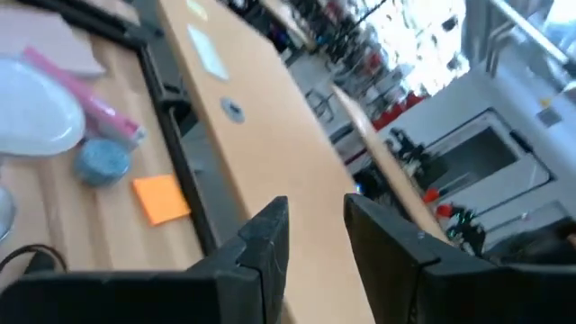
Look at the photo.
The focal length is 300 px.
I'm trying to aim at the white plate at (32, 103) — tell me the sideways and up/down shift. left 29.0 cm, up 0.5 cm
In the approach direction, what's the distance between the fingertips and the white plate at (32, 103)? approx. 22.2 cm
